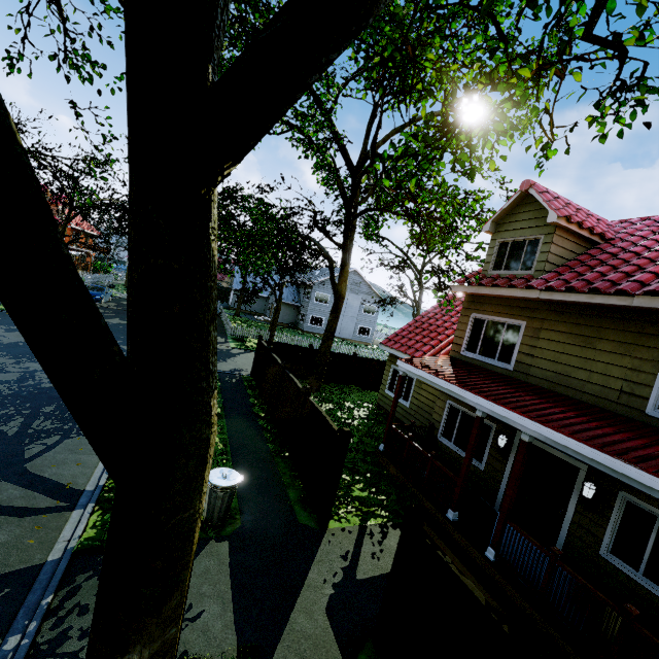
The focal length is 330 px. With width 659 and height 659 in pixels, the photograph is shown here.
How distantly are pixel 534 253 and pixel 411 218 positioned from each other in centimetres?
366

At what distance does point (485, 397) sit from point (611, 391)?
8.25 feet

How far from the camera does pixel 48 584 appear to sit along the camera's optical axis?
489cm

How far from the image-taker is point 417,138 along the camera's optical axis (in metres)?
5.16

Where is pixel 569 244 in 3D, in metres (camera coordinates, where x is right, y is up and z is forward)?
(6.62, 2.34, 9.08)

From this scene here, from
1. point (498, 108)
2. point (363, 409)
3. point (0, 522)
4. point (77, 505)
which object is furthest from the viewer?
point (363, 409)

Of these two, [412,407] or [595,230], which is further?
[412,407]

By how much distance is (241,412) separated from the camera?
41.5 ft

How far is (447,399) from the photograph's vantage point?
36.7ft

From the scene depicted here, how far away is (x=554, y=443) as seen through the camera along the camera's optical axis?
19.6 ft

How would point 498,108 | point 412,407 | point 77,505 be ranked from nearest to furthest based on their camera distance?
point 498,108, point 77,505, point 412,407

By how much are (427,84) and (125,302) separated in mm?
33723

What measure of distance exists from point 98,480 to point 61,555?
2.09 m

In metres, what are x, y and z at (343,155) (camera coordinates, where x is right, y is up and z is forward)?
(0.65, 8.06, 15.30)

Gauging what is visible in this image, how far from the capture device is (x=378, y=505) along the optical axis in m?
8.47

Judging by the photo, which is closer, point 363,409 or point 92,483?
point 92,483

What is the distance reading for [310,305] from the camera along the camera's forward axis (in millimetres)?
41344

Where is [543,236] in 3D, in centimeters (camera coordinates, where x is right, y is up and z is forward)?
(589, 257, 908)

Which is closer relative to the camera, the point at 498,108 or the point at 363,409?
the point at 498,108

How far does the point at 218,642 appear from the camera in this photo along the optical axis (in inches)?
179

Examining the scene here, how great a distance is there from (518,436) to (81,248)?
60301 mm

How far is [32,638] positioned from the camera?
4.14m

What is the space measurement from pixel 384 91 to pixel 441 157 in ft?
16.4
